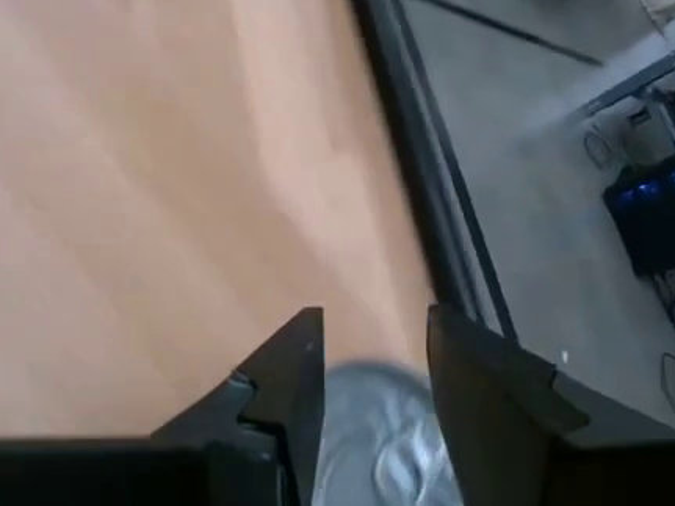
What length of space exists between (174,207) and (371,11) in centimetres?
24.3

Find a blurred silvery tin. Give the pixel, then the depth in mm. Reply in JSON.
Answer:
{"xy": [375, 433], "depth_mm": 208}

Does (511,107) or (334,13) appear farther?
(511,107)

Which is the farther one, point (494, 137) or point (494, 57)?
point (494, 57)

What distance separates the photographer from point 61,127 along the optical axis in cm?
17.1

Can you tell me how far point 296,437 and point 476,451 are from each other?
31 mm

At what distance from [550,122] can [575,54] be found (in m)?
0.893

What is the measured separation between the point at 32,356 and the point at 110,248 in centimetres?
4.1

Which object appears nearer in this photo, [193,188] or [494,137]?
[193,188]

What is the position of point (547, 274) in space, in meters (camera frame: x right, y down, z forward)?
(0.822, 0.085, 2.023)

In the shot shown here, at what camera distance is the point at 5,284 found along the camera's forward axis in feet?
0.479

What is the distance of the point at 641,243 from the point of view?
2.512 metres

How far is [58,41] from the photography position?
7.12 inches

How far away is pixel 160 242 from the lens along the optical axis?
0.590 ft

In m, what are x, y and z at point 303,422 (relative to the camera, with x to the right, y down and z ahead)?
(-0.005, 0.024, 0.073)

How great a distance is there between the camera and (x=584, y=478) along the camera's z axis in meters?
0.054

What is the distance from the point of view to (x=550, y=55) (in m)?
2.865

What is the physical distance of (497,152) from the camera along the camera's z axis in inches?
84.35
